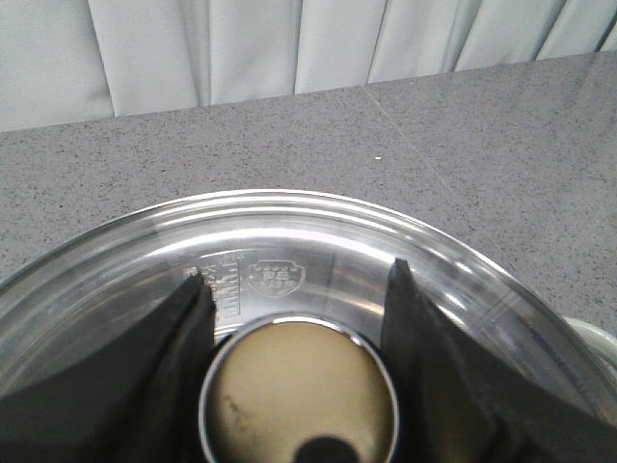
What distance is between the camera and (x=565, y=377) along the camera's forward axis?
6.76 inches

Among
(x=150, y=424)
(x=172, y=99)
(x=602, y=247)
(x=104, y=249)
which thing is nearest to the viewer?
(x=150, y=424)

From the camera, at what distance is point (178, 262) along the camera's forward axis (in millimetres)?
201

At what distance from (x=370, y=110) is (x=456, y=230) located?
0.599 ft

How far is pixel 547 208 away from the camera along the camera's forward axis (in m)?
0.439

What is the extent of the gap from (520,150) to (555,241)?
126mm

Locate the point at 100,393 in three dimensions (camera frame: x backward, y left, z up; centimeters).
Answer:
(-6.9, 3.0, -2.7)

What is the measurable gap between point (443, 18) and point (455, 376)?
1.771 feet

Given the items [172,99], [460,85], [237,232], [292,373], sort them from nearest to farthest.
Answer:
[292,373] < [237,232] < [172,99] < [460,85]

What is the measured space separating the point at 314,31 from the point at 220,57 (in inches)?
3.98

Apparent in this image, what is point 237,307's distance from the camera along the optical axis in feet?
0.716

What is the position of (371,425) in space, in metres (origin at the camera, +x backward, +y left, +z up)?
(-0.092, -0.012, -0.042)

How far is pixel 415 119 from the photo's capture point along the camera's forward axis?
521 mm

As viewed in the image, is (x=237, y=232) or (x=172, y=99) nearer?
(x=237, y=232)

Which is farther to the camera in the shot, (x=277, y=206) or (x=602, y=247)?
(x=602, y=247)

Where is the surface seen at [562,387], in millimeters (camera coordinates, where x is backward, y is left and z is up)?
(-171, -91, -63)

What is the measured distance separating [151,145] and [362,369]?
0.387 metres

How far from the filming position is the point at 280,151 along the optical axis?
1.495ft

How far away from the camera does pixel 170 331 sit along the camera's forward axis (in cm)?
9.0

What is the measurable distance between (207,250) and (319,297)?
5.7 cm

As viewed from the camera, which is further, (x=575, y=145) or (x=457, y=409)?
(x=575, y=145)

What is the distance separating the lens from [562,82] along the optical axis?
2.019 feet

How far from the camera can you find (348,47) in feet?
1.695
